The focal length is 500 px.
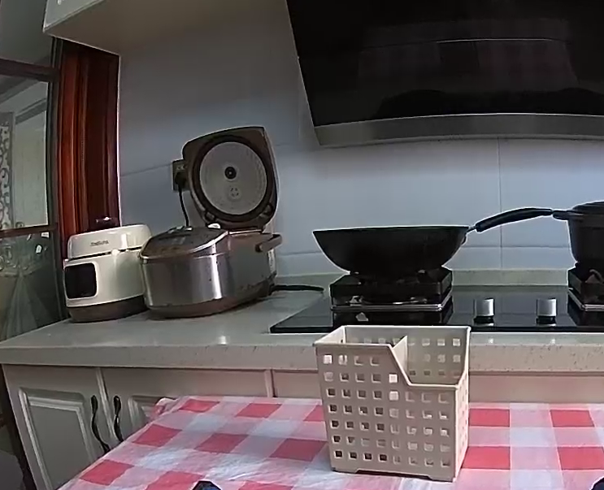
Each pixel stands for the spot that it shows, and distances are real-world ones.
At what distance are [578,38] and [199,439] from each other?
1.033 m

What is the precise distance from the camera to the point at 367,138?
118.6 cm

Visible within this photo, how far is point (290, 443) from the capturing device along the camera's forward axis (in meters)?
0.593

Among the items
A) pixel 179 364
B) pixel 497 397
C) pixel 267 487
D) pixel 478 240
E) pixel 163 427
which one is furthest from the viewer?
pixel 478 240

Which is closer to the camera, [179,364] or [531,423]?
[531,423]

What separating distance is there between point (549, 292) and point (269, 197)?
71.4 cm

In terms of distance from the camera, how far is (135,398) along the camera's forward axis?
0.882 meters

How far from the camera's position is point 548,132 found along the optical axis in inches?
40.70

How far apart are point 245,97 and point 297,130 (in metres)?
0.194

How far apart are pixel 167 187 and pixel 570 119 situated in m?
1.132

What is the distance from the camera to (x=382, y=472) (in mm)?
485

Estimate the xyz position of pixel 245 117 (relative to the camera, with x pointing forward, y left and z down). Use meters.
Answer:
(1.401, 0.168, -0.365)

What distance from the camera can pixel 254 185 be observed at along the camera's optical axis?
1.291 m

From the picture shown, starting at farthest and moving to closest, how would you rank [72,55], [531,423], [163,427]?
[72,55] > [163,427] > [531,423]

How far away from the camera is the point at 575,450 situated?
46.4 cm

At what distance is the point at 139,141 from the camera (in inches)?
61.13

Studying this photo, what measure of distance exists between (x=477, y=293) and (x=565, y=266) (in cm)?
29.7

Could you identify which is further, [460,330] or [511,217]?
[511,217]

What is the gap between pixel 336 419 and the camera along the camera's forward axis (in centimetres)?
49.7

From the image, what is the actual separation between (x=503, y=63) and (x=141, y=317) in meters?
0.997

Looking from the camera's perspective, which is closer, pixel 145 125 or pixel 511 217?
pixel 511 217

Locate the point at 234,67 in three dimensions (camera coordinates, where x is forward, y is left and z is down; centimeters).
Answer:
(140.5, 21.2, -52.3)

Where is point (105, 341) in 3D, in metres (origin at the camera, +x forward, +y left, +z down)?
(0.914, 0.387, 0.167)
